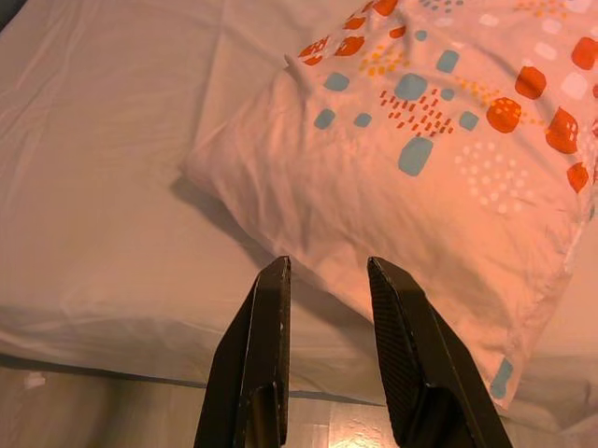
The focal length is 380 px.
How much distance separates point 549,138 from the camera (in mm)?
330

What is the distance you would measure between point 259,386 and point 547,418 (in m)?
0.54

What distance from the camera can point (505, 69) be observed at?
13.72 inches

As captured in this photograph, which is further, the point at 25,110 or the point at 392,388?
the point at 25,110

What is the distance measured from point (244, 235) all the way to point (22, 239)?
10.77 inches

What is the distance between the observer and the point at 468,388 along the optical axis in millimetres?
69

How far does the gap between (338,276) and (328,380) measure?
0.21m

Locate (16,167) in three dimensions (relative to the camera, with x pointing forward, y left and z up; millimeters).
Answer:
(518, 388, 72)

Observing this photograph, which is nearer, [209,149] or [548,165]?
[548,165]

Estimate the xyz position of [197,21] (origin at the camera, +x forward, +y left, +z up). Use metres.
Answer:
(0.668, 0.181, 0.351)

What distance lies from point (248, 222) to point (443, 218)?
0.19 metres

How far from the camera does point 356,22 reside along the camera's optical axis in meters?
0.44

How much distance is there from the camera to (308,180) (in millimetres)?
339

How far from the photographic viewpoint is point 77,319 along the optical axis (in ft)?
1.38

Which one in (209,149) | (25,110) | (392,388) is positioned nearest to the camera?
(392,388)

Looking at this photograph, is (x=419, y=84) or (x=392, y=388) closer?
(x=392, y=388)

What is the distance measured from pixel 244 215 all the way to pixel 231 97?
10.05 inches

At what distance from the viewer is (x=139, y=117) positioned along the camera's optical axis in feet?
1.82

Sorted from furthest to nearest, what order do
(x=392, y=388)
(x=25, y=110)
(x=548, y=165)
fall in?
(x=25, y=110) → (x=548, y=165) → (x=392, y=388)

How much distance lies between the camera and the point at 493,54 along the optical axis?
356 millimetres

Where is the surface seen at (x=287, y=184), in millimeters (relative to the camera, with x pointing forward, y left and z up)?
(347, 12, 32)

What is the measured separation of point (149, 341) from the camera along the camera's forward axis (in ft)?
1.42

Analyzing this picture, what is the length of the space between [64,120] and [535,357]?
2.227ft
